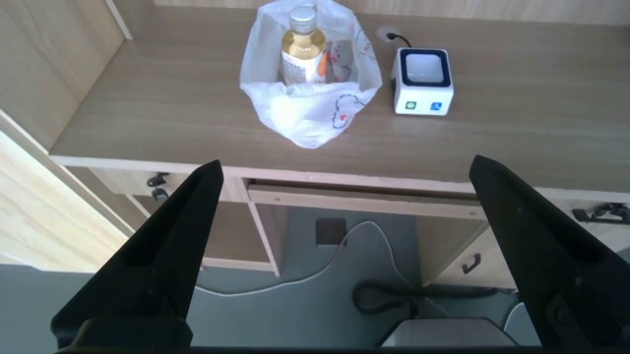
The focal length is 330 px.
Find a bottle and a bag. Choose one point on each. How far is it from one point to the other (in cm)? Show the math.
Bottle: at (302, 39), depth ≈ 48.7 cm
Bag: at (307, 111), depth ≈ 50.3 cm
Gap in the image plane ≈ 10.4 cm
Depth gap = 50.3 - 48.7 = 1.6 cm
Total distance = √(gap in the image plane² + depth gap²) = √(10.4² + 1.6²) = 10.5 cm
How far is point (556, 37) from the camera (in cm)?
74.1
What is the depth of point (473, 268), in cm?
90.7
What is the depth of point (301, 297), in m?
1.122
